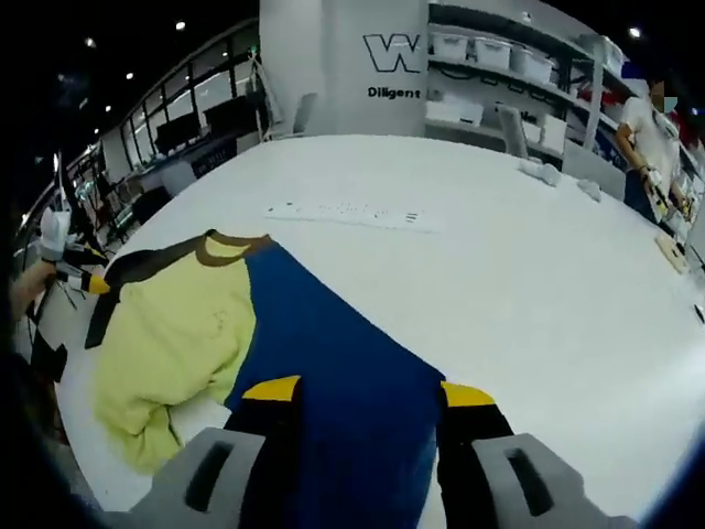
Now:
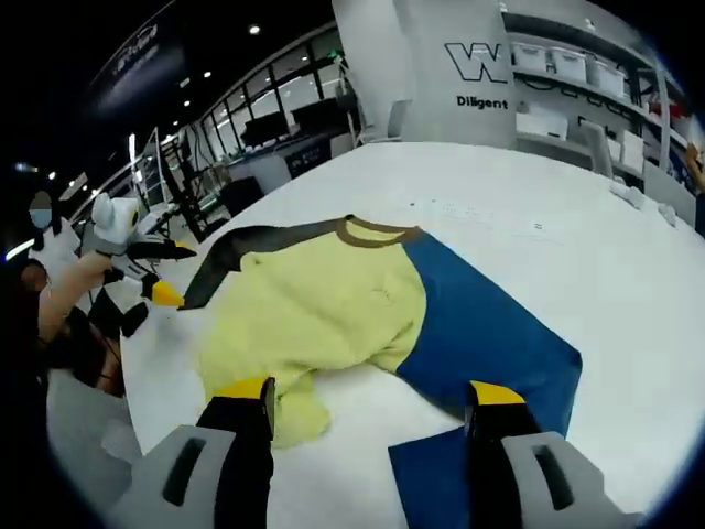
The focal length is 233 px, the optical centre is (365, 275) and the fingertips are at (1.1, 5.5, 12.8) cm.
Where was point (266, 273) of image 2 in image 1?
[135, 304]
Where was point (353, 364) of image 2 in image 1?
[186, 398]
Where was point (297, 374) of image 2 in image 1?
[148, 410]
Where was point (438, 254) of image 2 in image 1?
[280, 265]
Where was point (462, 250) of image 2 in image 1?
[311, 258]
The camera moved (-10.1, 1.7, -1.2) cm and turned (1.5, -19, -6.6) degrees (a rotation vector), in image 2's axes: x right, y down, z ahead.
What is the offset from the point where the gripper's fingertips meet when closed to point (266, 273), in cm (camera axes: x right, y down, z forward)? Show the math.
Match in image 1: (135, 304)
Lens distortion: too large to triangulate
Estimated depth ≈ 31.4 cm
Right of the camera ≈ -14.3 cm
Down from the camera ≈ -0.3 cm
Offset = (right, down, depth) - fingertips = (-14.3, -0.3, 31.4) - (1.1, 5.5, 12.8) = (-15.4, -5.8, 18.6) cm
If I closed now, would that point be between the fingertips? no
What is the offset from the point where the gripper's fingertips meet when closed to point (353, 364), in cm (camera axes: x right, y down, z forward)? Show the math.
Match in image 1: (186, 398)
Lens distortion: too large to triangulate
Estimated depth ≈ 18.8 cm
Right of the camera ≈ -1.0 cm
Down from the camera ≈ 7.6 cm
Offset = (right, down, depth) - fingertips = (-1.0, 7.6, 18.8) - (1.1, 5.5, 12.8) = (-2.1, 2.1, 6.0) cm
If I closed now, would that point be between the fingertips? no
